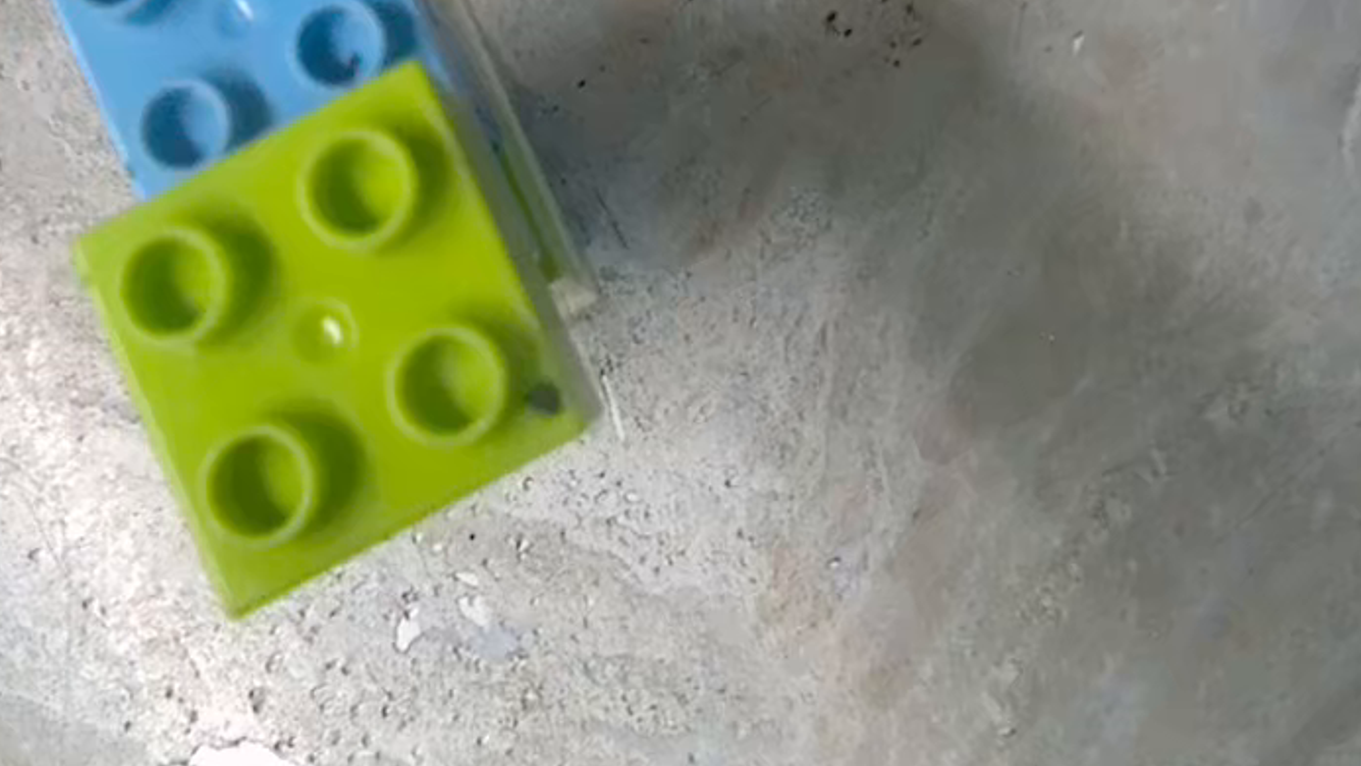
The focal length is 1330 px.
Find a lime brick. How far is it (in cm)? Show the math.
Position in the image: (348, 360)
Opposite edges: (235, 151), (425, 517)
Size in pixels = sqrt((425 - 235)**2 + (517 - 151)**2) = 412 px
True size ~ 3.1 cm
Depth = focal length * true size / size in pixels = 1330 * 3.1 / 412 = 10.0 cm
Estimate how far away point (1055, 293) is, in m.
0.247
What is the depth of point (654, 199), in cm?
25.1
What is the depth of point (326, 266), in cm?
10.6
